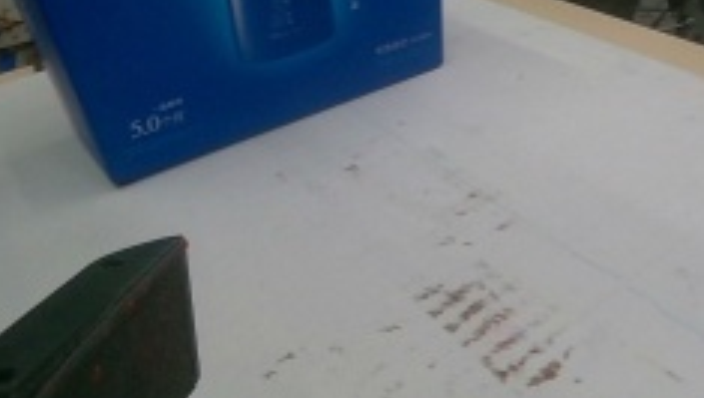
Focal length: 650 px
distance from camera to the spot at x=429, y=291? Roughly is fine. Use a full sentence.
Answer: The camera depth at the spot at x=429, y=291 is 312 millimetres.
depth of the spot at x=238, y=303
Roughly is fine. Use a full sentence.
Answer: The distance from the camera to the spot at x=238, y=303 is 330 millimetres.
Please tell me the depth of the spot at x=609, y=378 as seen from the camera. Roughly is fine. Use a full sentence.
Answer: In this image, the depth of the spot at x=609, y=378 is roughly 256 millimetres.
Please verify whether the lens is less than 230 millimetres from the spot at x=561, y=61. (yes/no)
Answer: No
